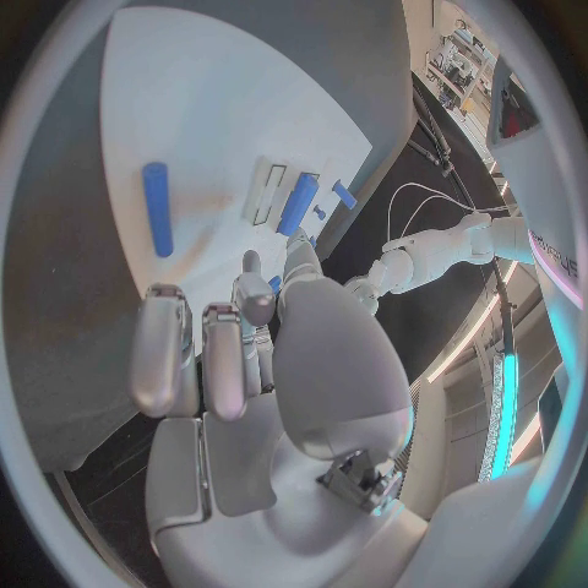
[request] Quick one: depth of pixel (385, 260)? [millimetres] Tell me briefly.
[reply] That's 358 millimetres.
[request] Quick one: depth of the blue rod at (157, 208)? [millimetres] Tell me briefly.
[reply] That's 70 millimetres.
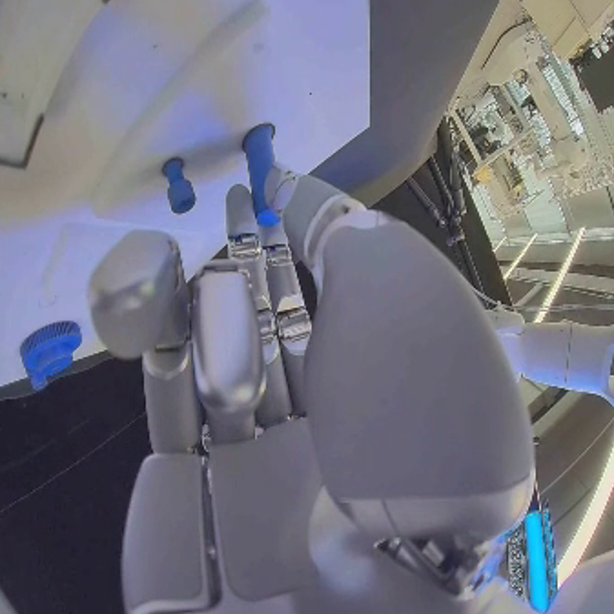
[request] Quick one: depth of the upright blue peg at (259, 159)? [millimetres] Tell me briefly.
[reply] That's 122 millimetres.
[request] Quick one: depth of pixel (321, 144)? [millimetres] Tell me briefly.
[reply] That's 193 millimetres.
